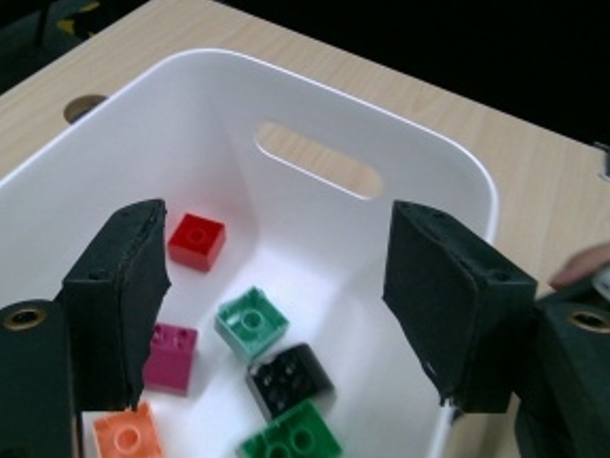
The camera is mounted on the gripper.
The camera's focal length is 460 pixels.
Where should a text box go to avoid covering the small red square block seen at (200, 234), left or right? Answer: right
In 'from the camera, the green block seen at (297, 444) is on the ___ of the small red square block seen at (200, 234)', which option is correct, right or left? Answer: right
